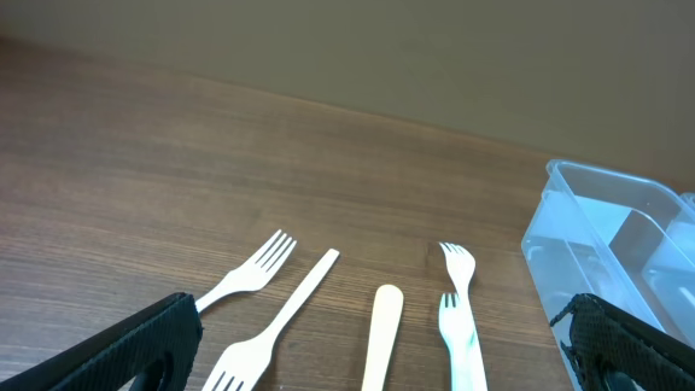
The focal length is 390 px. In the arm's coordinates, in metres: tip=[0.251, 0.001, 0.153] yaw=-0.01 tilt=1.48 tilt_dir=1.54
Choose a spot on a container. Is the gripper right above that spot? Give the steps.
Container: pixel (620, 244)
Where the gripper would land: below the image
Offset right in the image: about 0.291 m
Offset up in the image: about 0.251 m
Image right, in the arm's axes = (cos(yaw), sin(yaw)) = (cos(-0.01), sin(-0.01)) = (1.000, -0.010)
Image up, in the arm's axes = (-sin(yaw), cos(yaw)) = (0.010, 1.000)
Move = offset right * image right + offset up * image up = 0.291 * (1.000, -0.010) + 0.251 * (0.010, 1.000) = (0.294, 0.248) m
Goal = tip + move = (0.251, 0.001) + (0.294, 0.248) = (0.545, 0.249) m
Distance to move = sqrt(0.294^2 + 0.248^2) = 0.385 m
Lined up (within 0.02 m)? 0.385 >= 0.02, so no
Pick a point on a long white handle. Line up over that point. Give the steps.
Long white handle: pixel (311, 280)
Where the gripper would land: below the image
Offset right in the image: about -0.022 m
Offset up in the image: about 0.159 m
Image right, in the arm's axes = (cos(yaw), sin(yaw)) = (cos(-0.01), sin(-0.01)) = (1.000, -0.010)
Image up, in the arm's axes = (-sin(yaw), cos(yaw)) = (0.010, 1.000)
Move = offset right * image right + offset up * image up = -0.022 * (1.000, -0.010) + 0.159 * (0.010, 1.000) = (-0.020, 0.159) m
Goal = tip + move = (0.251, 0.001) + (-0.020, 0.159) = (0.231, 0.160) m
Distance to move = sqrt((-0.020)^2 + 0.159^2) = 0.160 m
Already lined up (within 0.02 m)? 0.160 >= 0.02, so no
